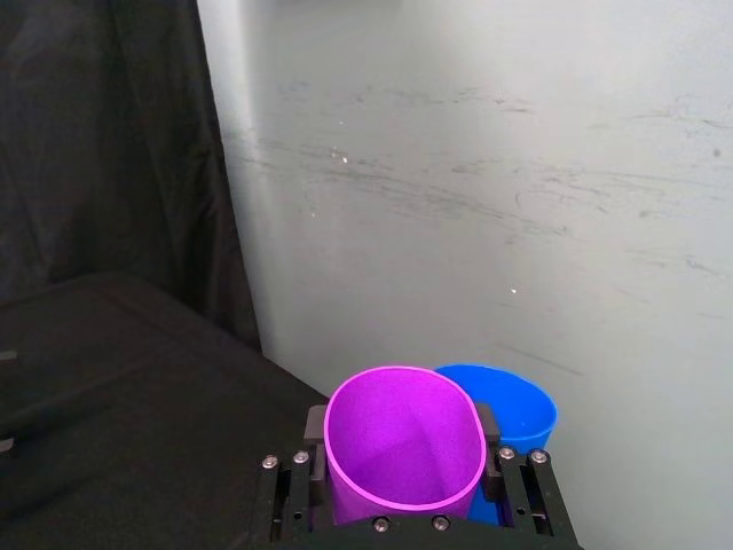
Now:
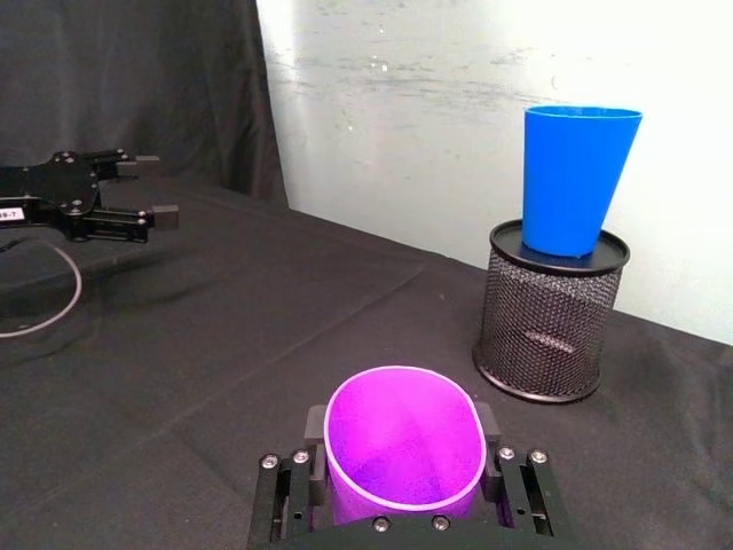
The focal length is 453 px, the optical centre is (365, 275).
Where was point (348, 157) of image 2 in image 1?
[312, 244]
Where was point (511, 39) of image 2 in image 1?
[471, 149]
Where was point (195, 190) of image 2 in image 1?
[133, 296]
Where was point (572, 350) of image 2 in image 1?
out of view
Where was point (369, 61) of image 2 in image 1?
[329, 151]
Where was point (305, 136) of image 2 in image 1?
[269, 216]
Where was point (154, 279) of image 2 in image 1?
[28, 466]
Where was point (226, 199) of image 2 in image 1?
[161, 313]
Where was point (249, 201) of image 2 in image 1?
[185, 316]
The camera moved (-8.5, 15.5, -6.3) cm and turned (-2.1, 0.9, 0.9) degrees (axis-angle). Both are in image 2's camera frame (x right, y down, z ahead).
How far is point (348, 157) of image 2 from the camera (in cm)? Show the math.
In image 1: (312, 244)
Lens distortion: small
Without the rotation = (312, 244) rotated by (2.1, -0.9, -0.9) degrees = (304, 228)
Disparity in y = 228 - 157 = 71 px
Pixels from centre = 228 - 275 = -47 px
Depth = (focal length · move down - pixels from centre · move ahead) / disparity = (453 · 15.5 - (-47) · (-6.3)) / 71 = (7021.5 - 296.1) / 71 = 6725.4 / 71 = 94.7 cm
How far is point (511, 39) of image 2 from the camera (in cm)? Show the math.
In image 1: (471, 149)
Lens distortion: small
Without the rotation = (471, 149) rotated by (2.1, -0.9, -0.9) degrees = (463, 130)
Disparity in y = 130 - 39 = 91 px
Pixels from centre = 130 - 275 = -145 px
Depth = (focal length · move down - pixels from centre · move ahead) / disparity = (453 · 15.5 - (-145) · (-6.3)) / 91 = (7021.5 - 913.5) / 91 = 6108 / 91 = 67.1 cm
